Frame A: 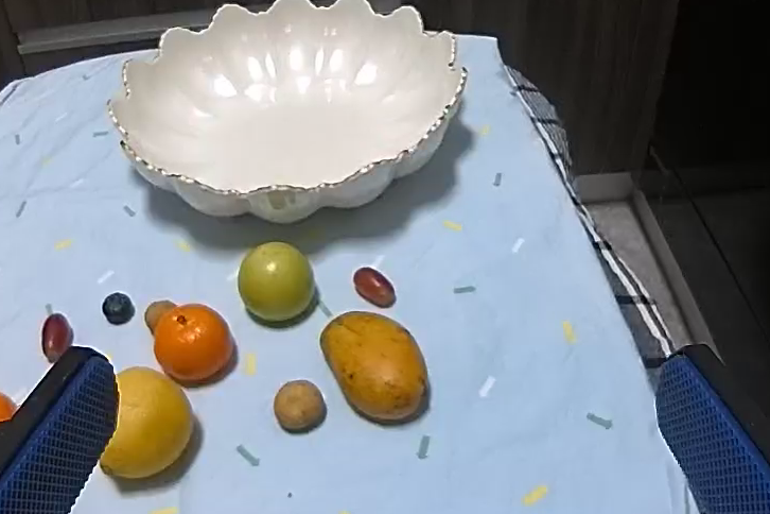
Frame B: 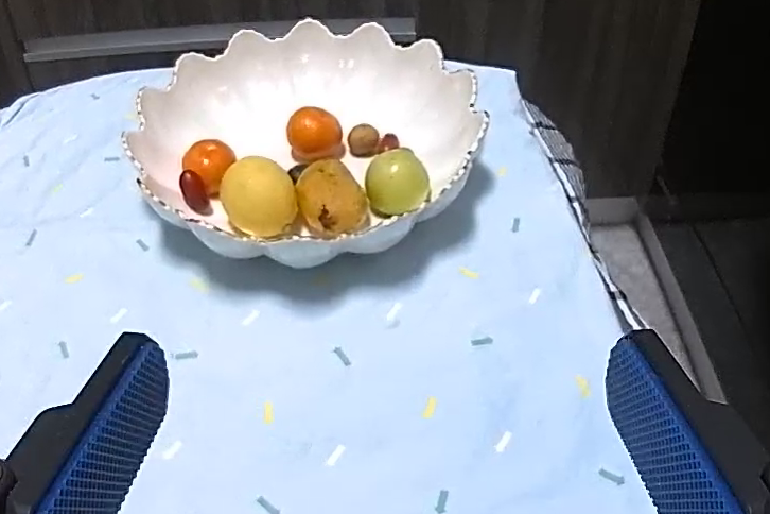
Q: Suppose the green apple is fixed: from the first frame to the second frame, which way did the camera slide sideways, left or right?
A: left
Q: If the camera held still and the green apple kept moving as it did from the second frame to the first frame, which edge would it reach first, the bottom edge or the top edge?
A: the bottom edge
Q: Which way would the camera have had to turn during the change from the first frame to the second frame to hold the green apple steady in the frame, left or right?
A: right
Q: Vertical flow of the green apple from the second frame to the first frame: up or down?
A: down
